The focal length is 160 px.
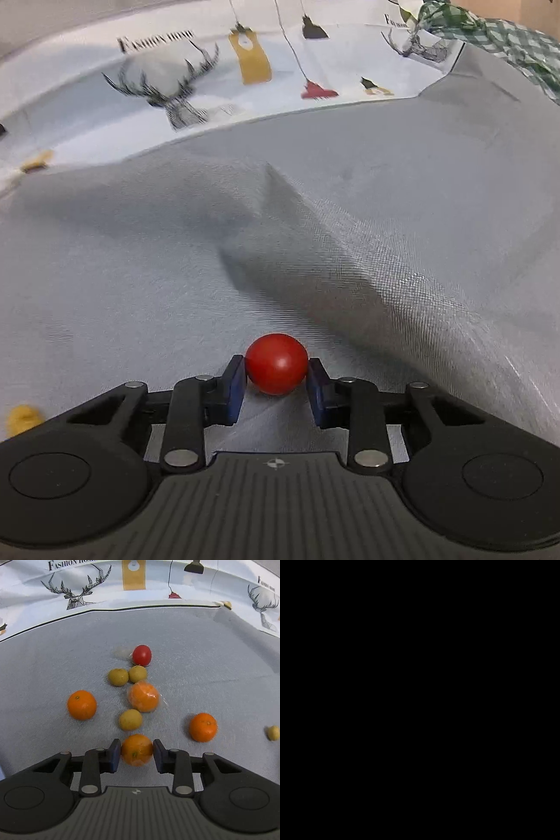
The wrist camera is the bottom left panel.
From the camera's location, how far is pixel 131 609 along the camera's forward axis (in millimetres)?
311

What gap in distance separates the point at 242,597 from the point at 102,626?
47.4 centimetres

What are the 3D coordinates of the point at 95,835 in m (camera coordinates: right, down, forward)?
(-0.014, 0.041, 0.034)

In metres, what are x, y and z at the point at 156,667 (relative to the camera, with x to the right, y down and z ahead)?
(0.026, -0.050, 0.246)

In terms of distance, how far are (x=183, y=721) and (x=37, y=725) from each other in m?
0.202

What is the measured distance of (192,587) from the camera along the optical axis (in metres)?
0.364

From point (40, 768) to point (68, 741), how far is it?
0.392ft

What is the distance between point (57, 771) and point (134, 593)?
0.415 metres

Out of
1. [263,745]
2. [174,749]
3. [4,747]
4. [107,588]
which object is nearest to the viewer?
[174,749]

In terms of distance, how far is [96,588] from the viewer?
1.118 feet

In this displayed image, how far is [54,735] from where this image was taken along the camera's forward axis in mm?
185

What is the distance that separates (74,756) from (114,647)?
0.596 ft

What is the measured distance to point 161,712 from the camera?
8.37 inches

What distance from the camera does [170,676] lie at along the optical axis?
9.50 inches

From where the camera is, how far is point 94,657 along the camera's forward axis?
24.7cm

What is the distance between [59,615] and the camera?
0.972 feet

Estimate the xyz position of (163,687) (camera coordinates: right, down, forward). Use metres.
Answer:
(0.034, -0.018, 0.231)

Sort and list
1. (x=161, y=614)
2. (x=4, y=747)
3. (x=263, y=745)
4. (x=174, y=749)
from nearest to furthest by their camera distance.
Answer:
(x=174, y=749) < (x=4, y=747) < (x=263, y=745) < (x=161, y=614)

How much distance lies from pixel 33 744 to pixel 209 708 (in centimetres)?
25.4

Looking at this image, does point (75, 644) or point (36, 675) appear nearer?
point (36, 675)

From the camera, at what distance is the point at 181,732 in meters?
0.201

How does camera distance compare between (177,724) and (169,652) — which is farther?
(169,652)

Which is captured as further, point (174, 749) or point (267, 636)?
point (267, 636)
